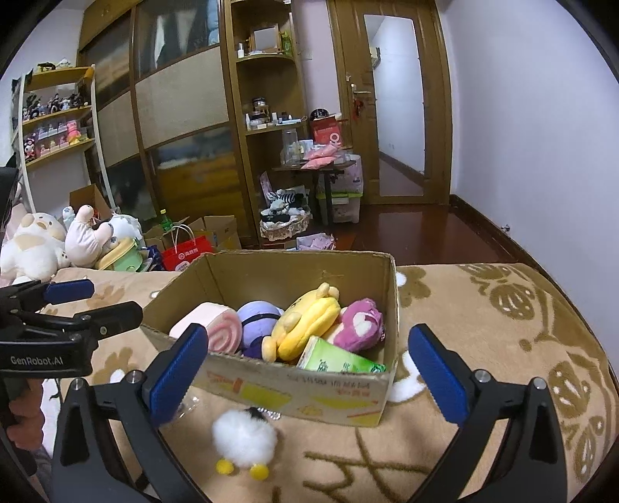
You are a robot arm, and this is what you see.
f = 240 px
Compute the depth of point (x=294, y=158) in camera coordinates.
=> 1.185 m
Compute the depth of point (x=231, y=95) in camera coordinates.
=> 1.001 m
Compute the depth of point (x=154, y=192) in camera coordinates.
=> 1.322 m
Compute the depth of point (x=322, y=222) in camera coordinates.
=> 1.595 m
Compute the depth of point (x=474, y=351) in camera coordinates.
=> 0.221 m
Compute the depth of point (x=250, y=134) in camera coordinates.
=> 1.113 m
